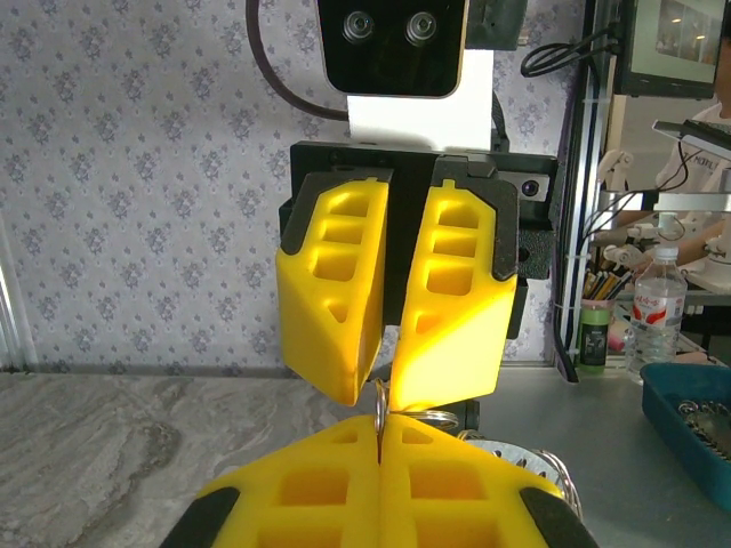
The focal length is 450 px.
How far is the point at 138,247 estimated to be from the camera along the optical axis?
804 millimetres

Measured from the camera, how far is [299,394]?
0.72m

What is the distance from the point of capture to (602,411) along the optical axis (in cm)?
66.3

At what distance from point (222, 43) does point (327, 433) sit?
2.531 feet

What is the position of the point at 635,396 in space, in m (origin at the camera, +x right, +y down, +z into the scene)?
(0.416, 0.192, 0.699)

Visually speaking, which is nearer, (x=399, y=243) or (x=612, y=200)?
(x=399, y=243)

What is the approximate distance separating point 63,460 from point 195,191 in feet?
1.46

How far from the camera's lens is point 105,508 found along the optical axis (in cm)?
49.3

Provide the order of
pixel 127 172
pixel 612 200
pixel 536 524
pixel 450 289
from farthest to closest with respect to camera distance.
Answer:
pixel 127 172 → pixel 612 200 → pixel 450 289 → pixel 536 524

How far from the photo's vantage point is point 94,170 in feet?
2.52

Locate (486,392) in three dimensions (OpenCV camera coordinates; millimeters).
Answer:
(29, 29, 112)

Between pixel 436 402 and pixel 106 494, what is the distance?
1.859 ft

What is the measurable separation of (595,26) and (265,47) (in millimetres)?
490

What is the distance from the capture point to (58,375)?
0.79 metres

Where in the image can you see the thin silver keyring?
(378, 404)

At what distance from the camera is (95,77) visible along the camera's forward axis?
727mm

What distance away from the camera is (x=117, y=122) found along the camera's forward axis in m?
0.75

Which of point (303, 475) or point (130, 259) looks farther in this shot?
point (130, 259)
